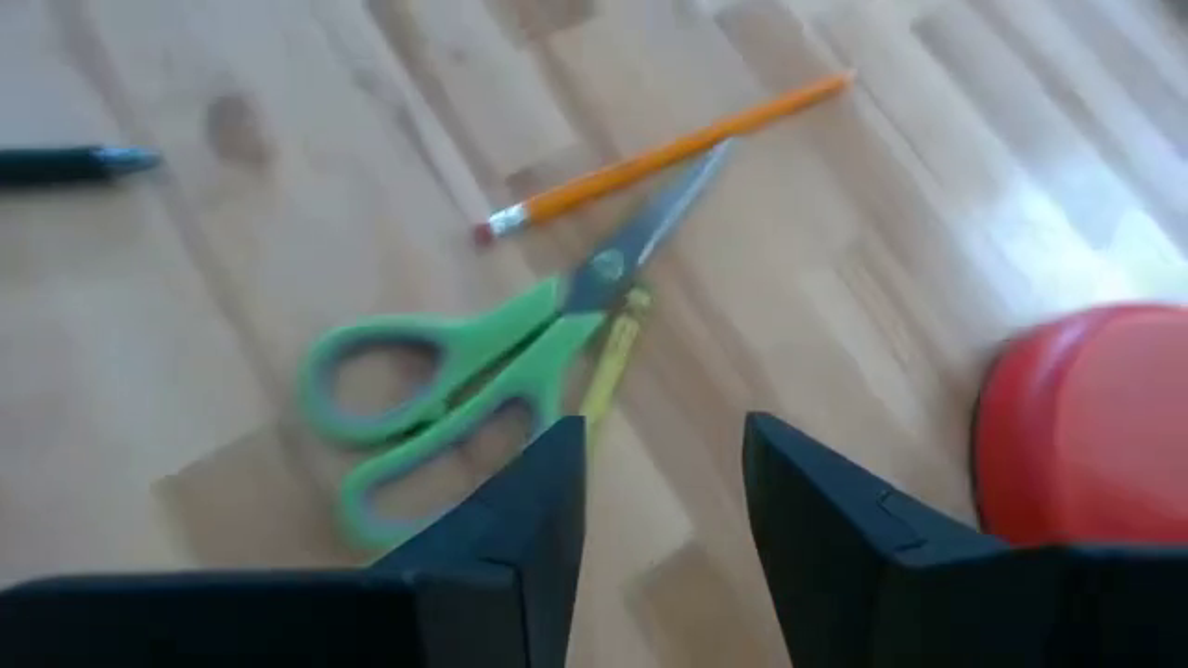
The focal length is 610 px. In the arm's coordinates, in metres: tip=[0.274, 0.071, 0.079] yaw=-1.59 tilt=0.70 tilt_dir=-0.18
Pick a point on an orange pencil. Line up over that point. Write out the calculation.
Orange pencil: at (546, 205)
Spot straight below the gripper: (596, 484)
Gap right in the picture ≈ -0.020 m
Gap up in the picture ≈ 0.099 m
Picture right, in the arm's axes = (cos(yaw), sin(yaw)) = (cos(-1.59), sin(-1.59)) = (-0.019, -1.000)
Picture up, in the arm's axes = (-sin(yaw), cos(yaw)) = (1.000, -0.019)
Move = gap right × picture right + gap up × picture up = -0.020 × (-0.019, -1.000) + 0.099 × (1.000, -0.019) = (0.099, 0.018) m
Goal = tip + move = (0.274, 0.071) + (0.099, 0.018) = (0.373, 0.089) m
Length of the move = √(0.099² + 0.018²) = 0.101 m
Lined up already (within 0.02 m)? 0.101 ≥ 0.02, so no
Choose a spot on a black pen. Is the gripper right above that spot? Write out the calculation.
Black pen: at (71, 164)
Spot straight below the gripper: (596, 484)
Gap right in the picture ≈ -0.173 m
Gap up in the picture ≈ 0.096 m
Picture right, in the arm's axes = (cos(yaw), sin(yaw)) = (cos(-1.59), sin(-1.59)) = (-0.019, -1.000)
Picture up, in the arm's axes = (-sin(yaw), cos(yaw)) = (1.000, -0.019)
Move = gap right × picture right + gap up × picture up = -0.173 × (-0.019, -1.000) + 0.096 × (1.000, -0.019) = (0.099, 0.171) m
Goal = tip + move = (0.274, 0.071) + (0.099, 0.171) = (0.373, 0.242) m
Length of the move = √(0.099² + 0.171²) = 0.198 m
Lined up (within 0.02 m)? 0.198 ≥ 0.02, so no
